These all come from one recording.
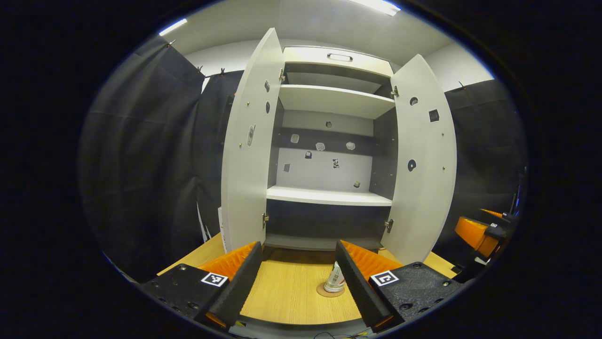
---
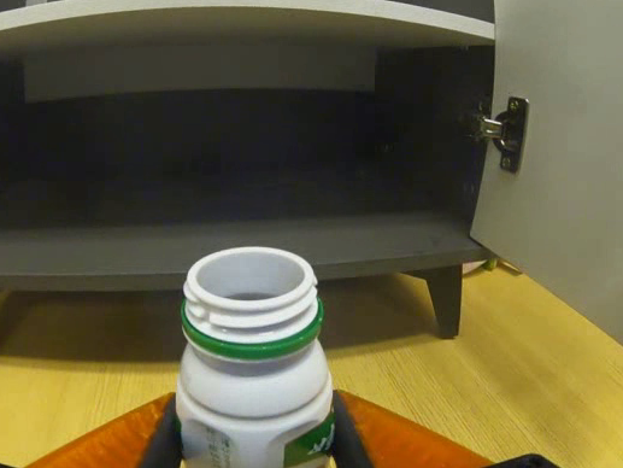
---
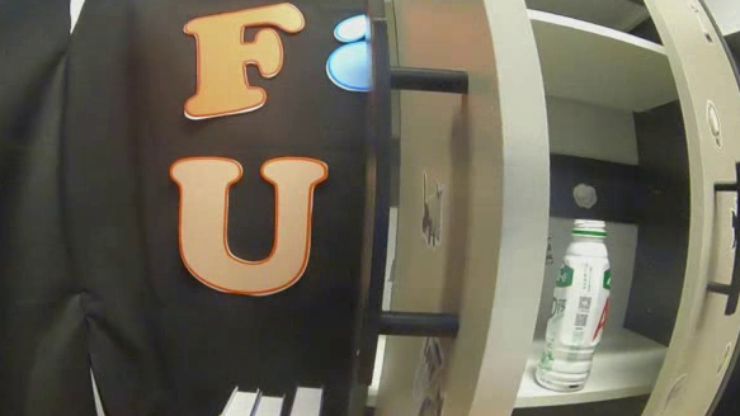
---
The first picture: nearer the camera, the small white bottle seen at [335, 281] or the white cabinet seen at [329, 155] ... the small white bottle
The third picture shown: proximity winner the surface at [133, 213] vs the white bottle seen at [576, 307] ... the white bottle seen at [576, 307]
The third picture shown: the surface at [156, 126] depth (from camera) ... 78.0 cm
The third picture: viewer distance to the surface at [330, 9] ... 82.7 cm
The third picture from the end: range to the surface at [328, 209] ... 72.7 cm
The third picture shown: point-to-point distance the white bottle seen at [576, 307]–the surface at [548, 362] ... 7.4 cm
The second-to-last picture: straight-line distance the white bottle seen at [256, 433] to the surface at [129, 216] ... 26.9 cm
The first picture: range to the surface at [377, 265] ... 8.3 cm
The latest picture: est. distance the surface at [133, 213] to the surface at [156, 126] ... 22.7 cm
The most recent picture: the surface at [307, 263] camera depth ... 78.9 cm
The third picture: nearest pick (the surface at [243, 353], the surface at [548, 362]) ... the surface at [548, 362]
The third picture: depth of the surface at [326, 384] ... 78.4 cm
